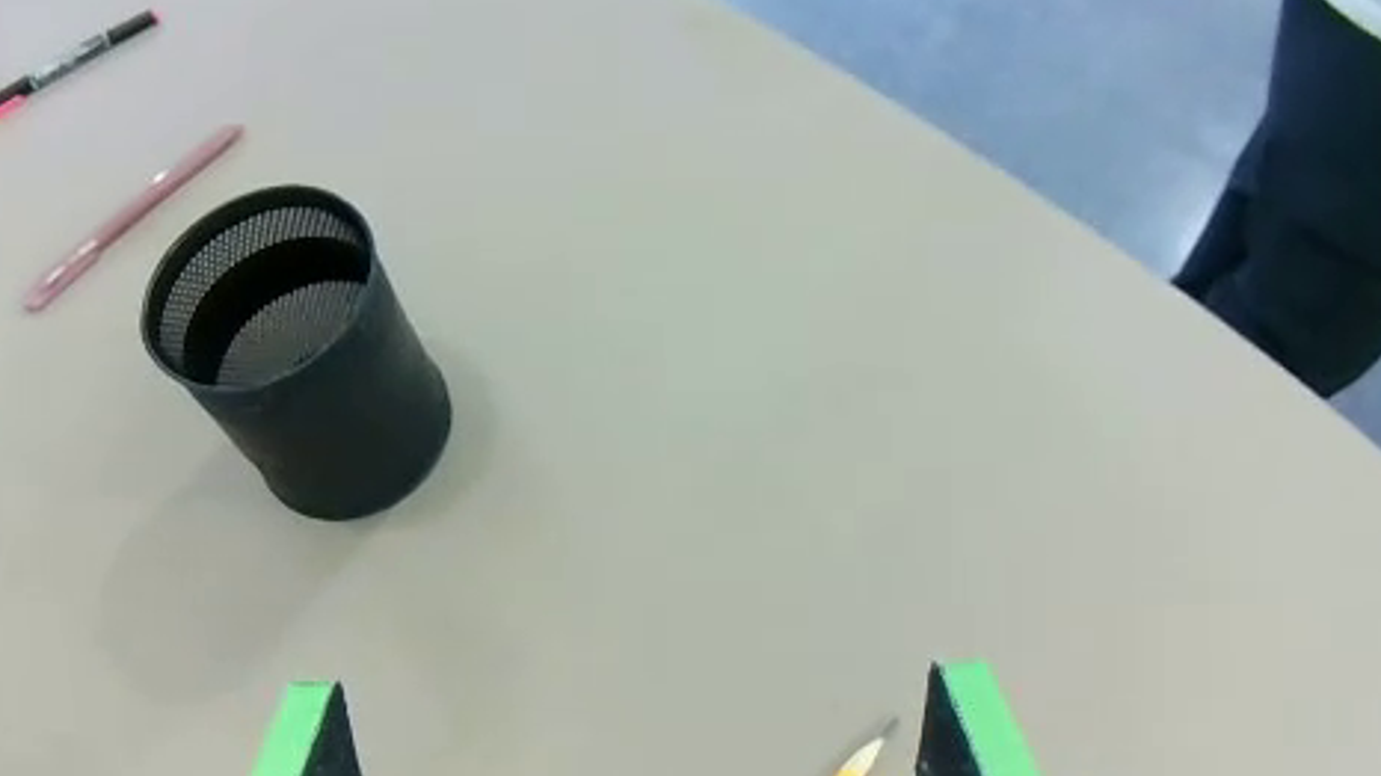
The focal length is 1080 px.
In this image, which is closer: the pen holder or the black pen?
The pen holder.
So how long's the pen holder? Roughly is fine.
12 cm.
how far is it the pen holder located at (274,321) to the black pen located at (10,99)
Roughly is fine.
33 cm.
